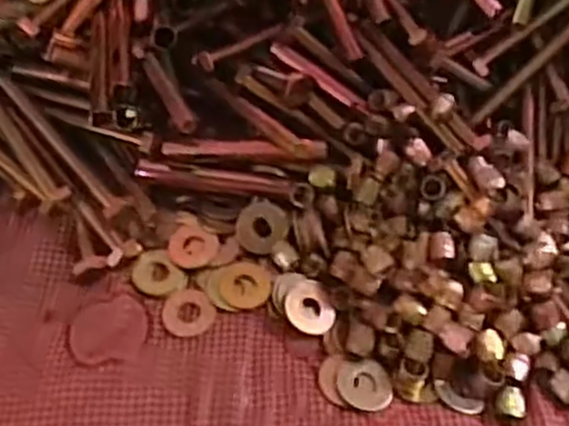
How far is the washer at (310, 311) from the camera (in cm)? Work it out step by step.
Edges: (294, 285), (325, 333)
Physical size ≈ 2.7 cm
Size in the image = √((325 − 294)² + (333 − 285)²) = 57 px
Focal length ≈ 700 px
Depth = focal length × physical size / size in the image = 700 × 2.7 / 57 = 33.2 cm
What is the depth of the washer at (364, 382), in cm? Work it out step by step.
Edges: (335, 385), (392, 385)
Physical size ≈ 2.5 cm
Size in the image = 392 − 335 = 57 px
Depth = focal length × physical size / size in the image = 700 × 2.5 / 57 = 30.7 cm
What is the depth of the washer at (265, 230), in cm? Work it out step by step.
Edges: (262, 199), (262, 255)
Physical size ≈ 2.8 cm
Size in the image = 255 − 199 = 56 px
Depth = focal length × physical size / size in the image = 700 × 2.8 / 56 = 35.0 cm
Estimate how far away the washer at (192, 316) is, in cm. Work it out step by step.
Edges: (160, 313), (217, 313)
Physical size ≈ 2.6 cm
Size in the image = 217 − 160 = 57 px
Depth = focal length × physical size / size in the image = 700 × 2.6 / 57 = 31.9 cm
